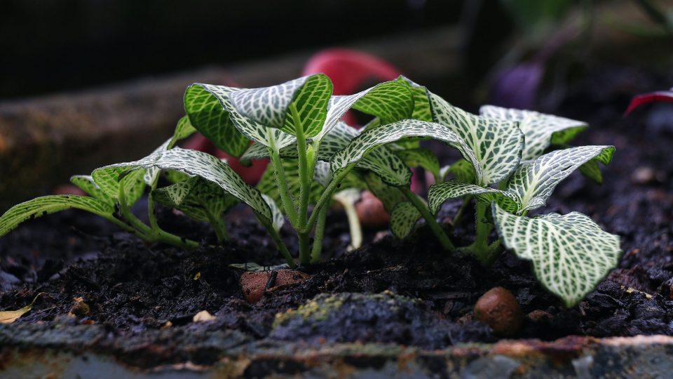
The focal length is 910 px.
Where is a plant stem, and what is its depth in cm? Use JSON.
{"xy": [282, 184], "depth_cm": 28.9}
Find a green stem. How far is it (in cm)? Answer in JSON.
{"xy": [302, 167], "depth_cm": 28.1}
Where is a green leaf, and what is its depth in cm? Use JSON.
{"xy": [200, 170], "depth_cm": 27.4}
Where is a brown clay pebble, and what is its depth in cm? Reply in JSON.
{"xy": [262, 279], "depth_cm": 29.0}
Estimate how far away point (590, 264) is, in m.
0.246
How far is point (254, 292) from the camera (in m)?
0.287
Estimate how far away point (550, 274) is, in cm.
24.4
